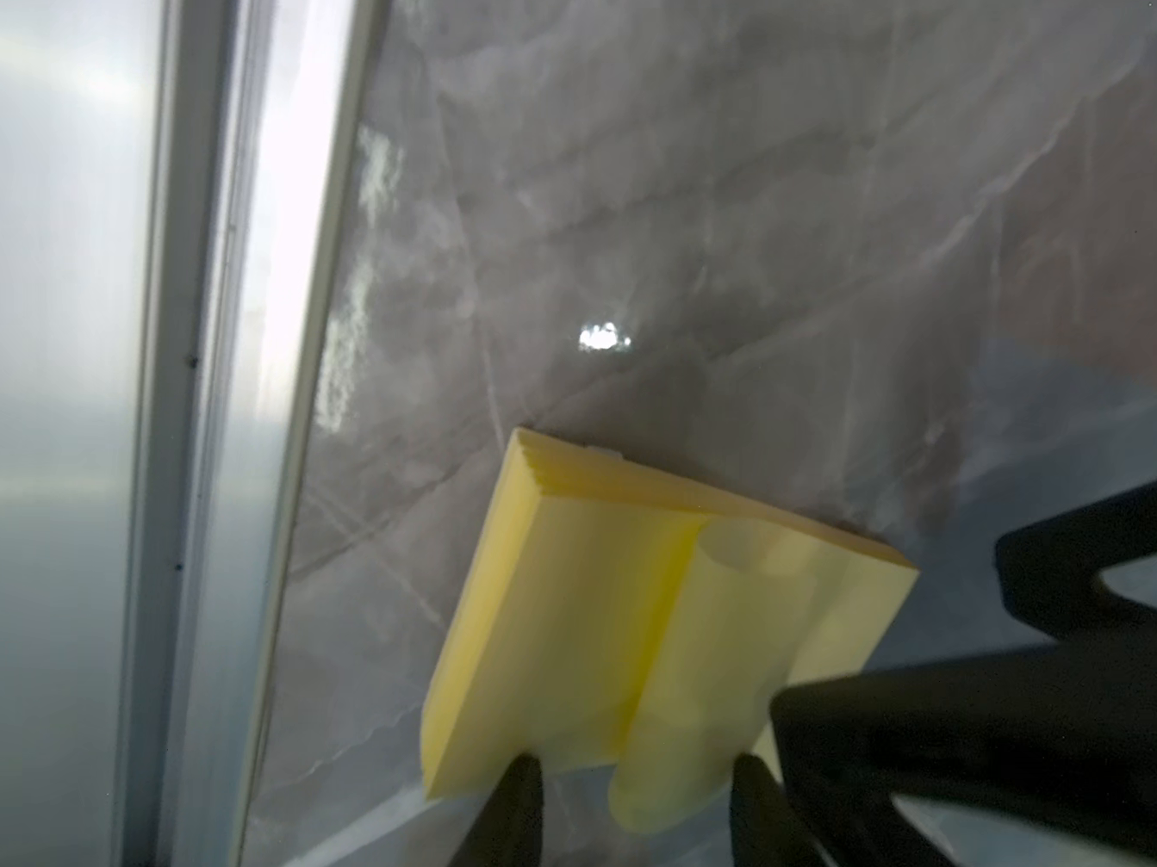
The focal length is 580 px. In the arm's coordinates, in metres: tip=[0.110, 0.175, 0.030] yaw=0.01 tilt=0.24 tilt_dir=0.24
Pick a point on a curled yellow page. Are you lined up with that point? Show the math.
Curled yellow page: at (715, 667)
Going straight down, the gripper lands at: (635, 756)
Offset right in the image ~ 0.012 m
Offset up in the image ~ 0.019 m
Image right, in the arm's axes = (cos(yaw), sin(yaw)) = (cos(0.01), sin(0.01)) = (1.000, 0.010)
Image up, in the arm's axes = (-sin(yaw), cos(yaw)) = (-0.010, 1.000)
Move = offset right * image right + offset up * image up = 0.012 * (1.000, 0.010) + 0.019 * (-0.010, 1.000) = (0.012, 0.019) m
New position = tip + move = (0.110, 0.175) + (0.012, 0.019) = (0.122, 0.194) m
Distance to move = sqrt(0.012**2 + 0.019**2) = 0.022 m
Lined up (within 0.02 m)? 0.022 >= 0.02, so no
